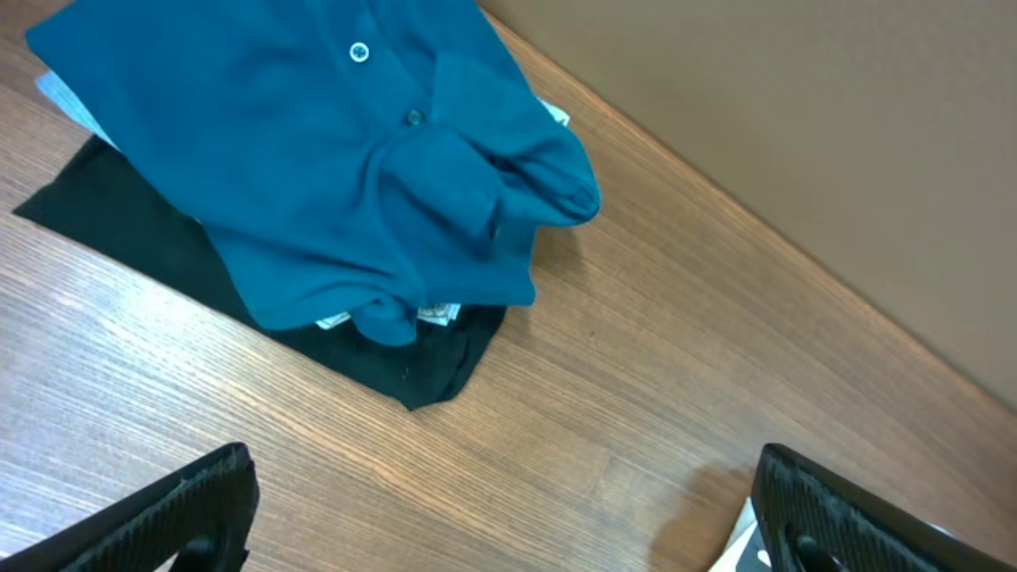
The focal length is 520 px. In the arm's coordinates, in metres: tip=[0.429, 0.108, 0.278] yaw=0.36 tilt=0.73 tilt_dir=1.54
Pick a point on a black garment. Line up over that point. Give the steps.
Black garment: pixel (97, 205)
Where the gripper would land: (370, 414)
Error right in the image: about -0.176 m
Error up in the image: about 0.127 m
Image right, in the arm's axes = (cos(yaw), sin(yaw)) = (cos(0.36), sin(0.36)) = (0.936, 0.352)
Image up, in the arm's axes = (-sin(yaw), cos(yaw)) = (-0.352, 0.936)
Move = error right * image right + error up * image up = -0.176 * (0.936, 0.352) + 0.127 * (-0.352, 0.936) = (-0.209, 0.057) m
New position = tip + move = (0.429, 0.108) + (-0.209, 0.057) = (0.220, 0.165) m
Length of the move = sqrt((-0.209)^2 + 0.057^2) = 0.217 m
Already lined up (within 0.02 m)? 0.217 >= 0.02, so no
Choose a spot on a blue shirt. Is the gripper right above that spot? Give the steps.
Blue shirt: pixel (334, 124)
Where the gripper would land: (370, 414)
Error right in the image: about -0.039 m
Error up in the image: about 0.161 m
Image right, in the arm's axes = (cos(yaw), sin(yaw)) = (cos(0.36), sin(0.36)) = (0.936, 0.352)
Image up, in the arm's axes = (-sin(yaw), cos(yaw)) = (-0.352, 0.936)
Move = error right * image right + error up * image up = -0.039 * (0.936, 0.352) + 0.161 * (-0.352, 0.936) = (-0.093, 0.137) m
New position = tip + move = (0.429, 0.108) + (-0.093, 0.137) = (0.336, 0.245) m
Length of the move = sqrt((-0.093)^2 + 0.137^2) = 0.166 m
Lined up (within 0.02 m)? 0.166 >= 0.02, so no
